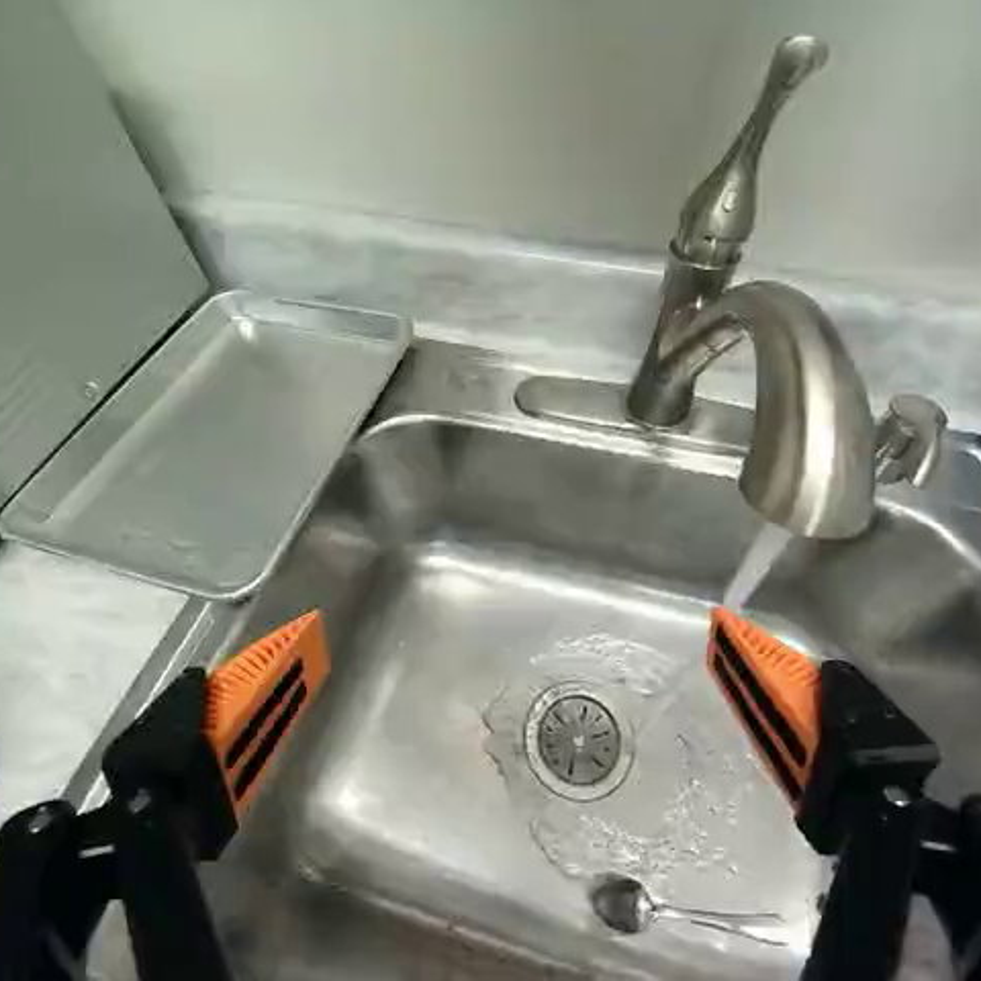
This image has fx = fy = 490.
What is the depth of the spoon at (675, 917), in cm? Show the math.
True size ≈ 16.5 cm
Edges: (592, 896), (784, 945)
Size in pixels = √((784 - 592)² + (945 - 896)²) = 198 px
Depth = focal length × true size / size in pixels = 490 × 16.5 / 198 = 40.8 cm
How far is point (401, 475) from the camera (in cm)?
50.4
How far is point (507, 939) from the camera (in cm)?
41.3
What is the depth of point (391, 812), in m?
0.471
